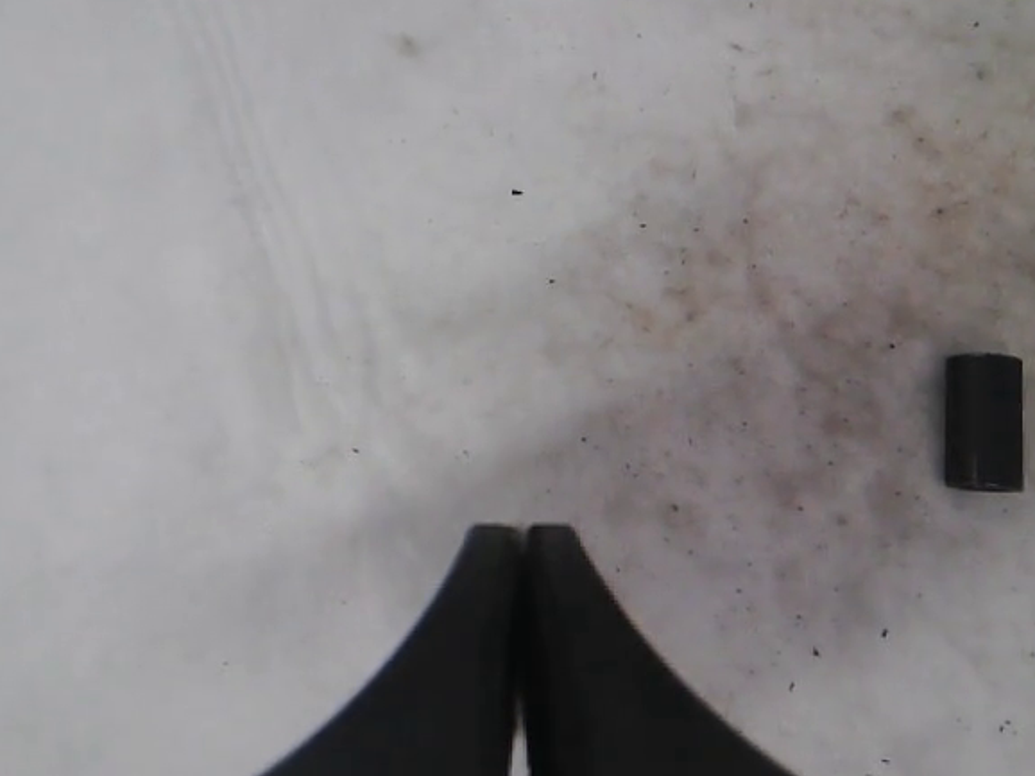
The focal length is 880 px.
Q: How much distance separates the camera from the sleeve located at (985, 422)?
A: 0.224 m
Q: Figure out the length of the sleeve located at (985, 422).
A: 0.034 m
